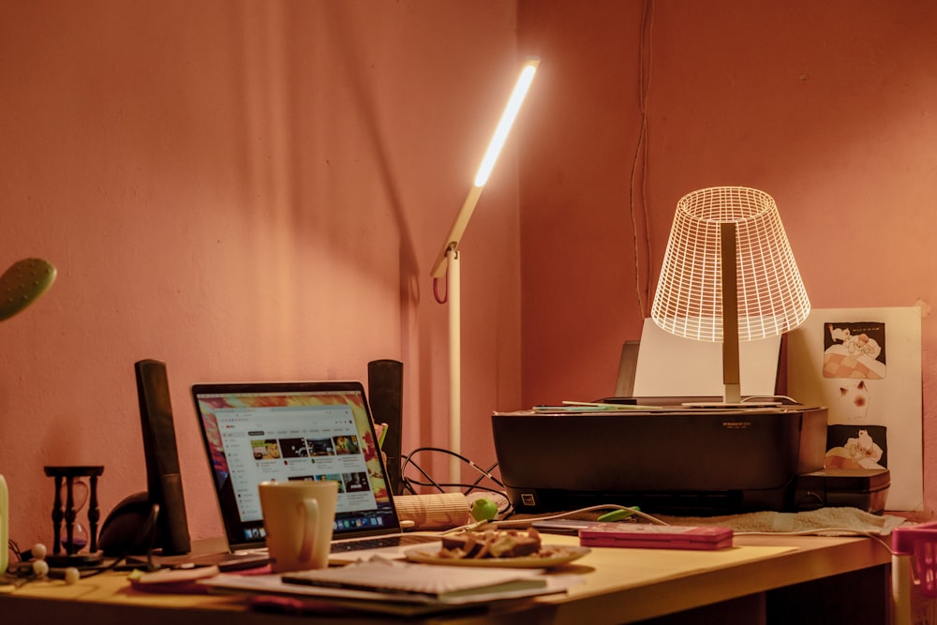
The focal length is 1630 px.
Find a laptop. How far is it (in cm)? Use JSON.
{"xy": [299, 453], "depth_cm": 185.0}
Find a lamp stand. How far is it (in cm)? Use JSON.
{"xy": [455, 364], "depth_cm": 240.6}
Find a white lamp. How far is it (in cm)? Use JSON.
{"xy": [453, 275], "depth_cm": 237.6}
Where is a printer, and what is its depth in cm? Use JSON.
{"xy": [661, 458], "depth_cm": 202.5}
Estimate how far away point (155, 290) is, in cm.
200.0
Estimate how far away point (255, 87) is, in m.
2.164
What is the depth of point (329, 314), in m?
2.275
